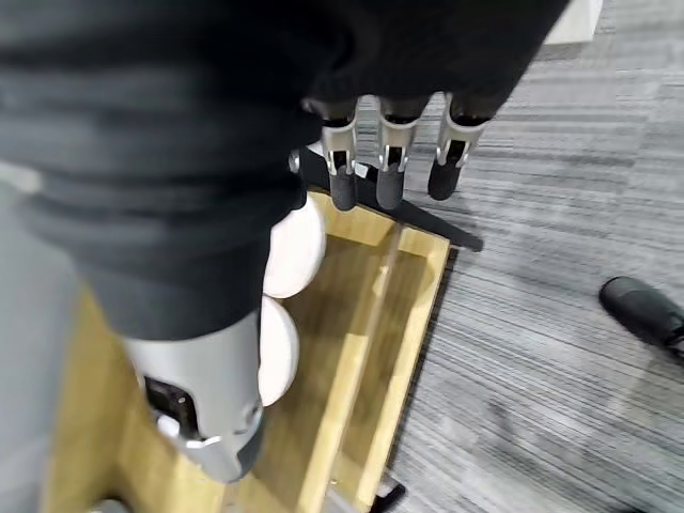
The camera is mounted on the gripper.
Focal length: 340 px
how far the spot at pixel (597,261) from the spot at pixel (539,268)
(1) 79 mm
(2) 134 mm
Answer:
(1)
how far the spot at pixel (619,193) from the spot at pixel (587,136)
(1) 11 mm
(2) 50 mm
(3) 107 mm
(4) 24 mm
Answer:
(3)
how far the spot at pixel (402,384) from the spot at pixel (89,337)
(1) 1026 mm
(2) 481 mm
Answer:
(2)
